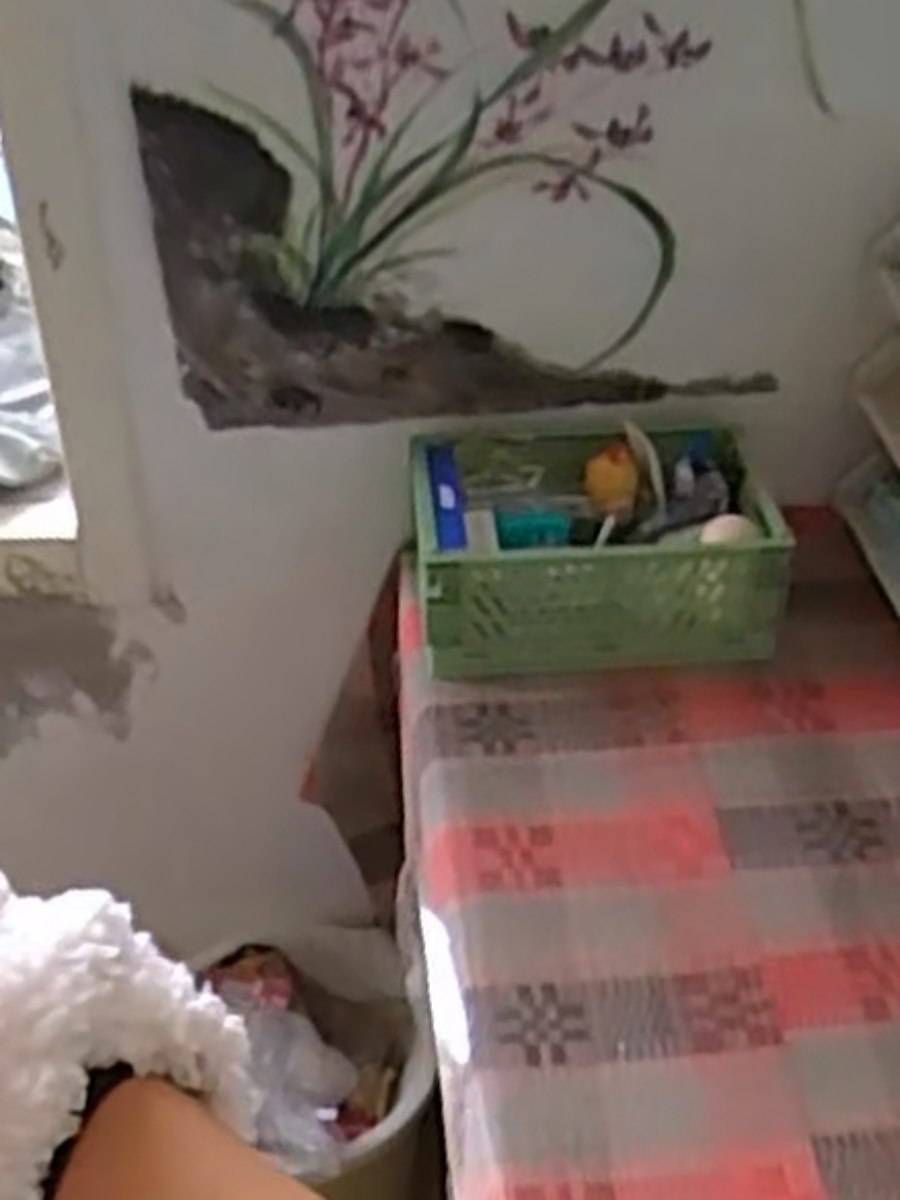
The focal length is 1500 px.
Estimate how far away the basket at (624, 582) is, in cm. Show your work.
Endpoints: (412, 556), (795, 546)
True size ≈ 27.6 cm
Size in the image = √((795 - 412)² + (556 - 546)²) = 383 px
Depth = focal length × true size / size in the image = 1500 × 27.6 / 383 = 108.1 cm
